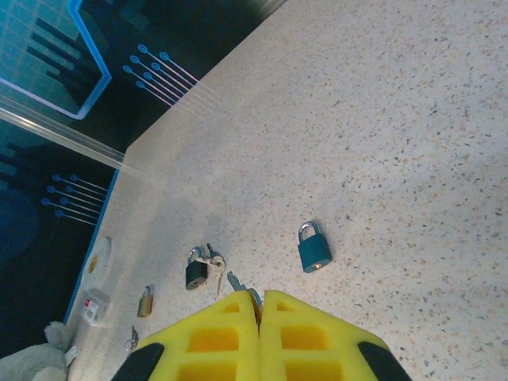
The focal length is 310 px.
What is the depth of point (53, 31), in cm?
60.2
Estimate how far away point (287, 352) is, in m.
0.06
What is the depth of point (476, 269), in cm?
17.4
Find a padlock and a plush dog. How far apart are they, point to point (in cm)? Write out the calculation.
Padlock: at (314, 250), depth ≈ 25.1 cm
Plush dog: at (40, 363), depth ≈ 53.9 cm
Gap in the image plane ≈ 49.4 cm
Depth gap = 53.9 - 25.1 = 28.8 cm
Straight-line distance = √(gap in the image plane² + depth gap²) = √(49.4² + 28.8²) = 57.2 cm
